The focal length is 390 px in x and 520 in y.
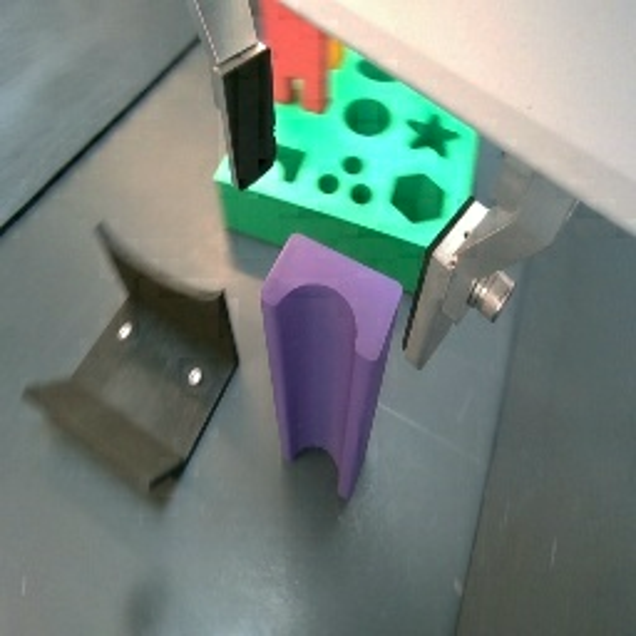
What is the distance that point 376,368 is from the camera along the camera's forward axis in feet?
0.567

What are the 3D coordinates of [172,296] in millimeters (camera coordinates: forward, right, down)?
(307, -109, -13)

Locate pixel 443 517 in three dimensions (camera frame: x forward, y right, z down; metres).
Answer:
(0.277, 0.095, 0.108)

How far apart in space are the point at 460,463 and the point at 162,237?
0.323 metres

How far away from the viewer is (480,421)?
0.310m

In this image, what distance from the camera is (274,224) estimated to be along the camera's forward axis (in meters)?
0.376

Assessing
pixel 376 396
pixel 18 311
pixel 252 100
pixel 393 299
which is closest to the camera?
pixel 252 100

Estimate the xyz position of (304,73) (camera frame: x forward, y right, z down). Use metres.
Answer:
(0.389, -0.006, -0.185)

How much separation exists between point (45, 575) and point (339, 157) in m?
0.345

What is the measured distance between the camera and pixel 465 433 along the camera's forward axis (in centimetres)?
30.5

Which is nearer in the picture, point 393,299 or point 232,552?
point 393,299

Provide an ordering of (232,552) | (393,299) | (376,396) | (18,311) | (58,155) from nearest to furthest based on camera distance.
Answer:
(393,299)
(376,396)
(232,552)
(18,311)
(58,155)

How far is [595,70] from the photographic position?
0.058 metres

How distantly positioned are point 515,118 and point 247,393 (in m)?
0.279

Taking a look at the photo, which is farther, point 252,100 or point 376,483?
point 376,483

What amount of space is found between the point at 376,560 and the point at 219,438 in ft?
0.442

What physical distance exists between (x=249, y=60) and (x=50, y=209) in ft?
1.278

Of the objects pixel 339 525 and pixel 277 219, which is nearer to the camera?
pixel 339 525

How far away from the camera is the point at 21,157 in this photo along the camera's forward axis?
0.416 m

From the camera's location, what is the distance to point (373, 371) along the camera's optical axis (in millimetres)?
170

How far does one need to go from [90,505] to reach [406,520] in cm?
23.1

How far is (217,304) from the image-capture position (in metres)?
0.279

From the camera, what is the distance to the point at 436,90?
0.077 metres
